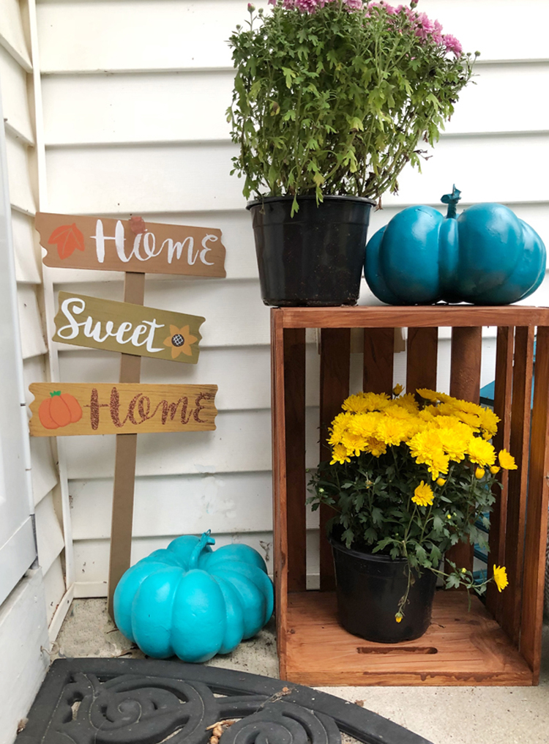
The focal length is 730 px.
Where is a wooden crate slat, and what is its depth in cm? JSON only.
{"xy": [279, 482], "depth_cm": 93.0}
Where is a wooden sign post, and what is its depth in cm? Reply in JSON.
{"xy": [129, 340], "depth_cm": 108.0}
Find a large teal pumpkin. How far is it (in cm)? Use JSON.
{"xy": [455, 257], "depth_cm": 92.1}
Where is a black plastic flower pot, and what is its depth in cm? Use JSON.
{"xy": [310, 248], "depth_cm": 91.3}
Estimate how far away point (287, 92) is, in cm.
87.6
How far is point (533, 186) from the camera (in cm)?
114.1
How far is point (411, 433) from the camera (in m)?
0.93
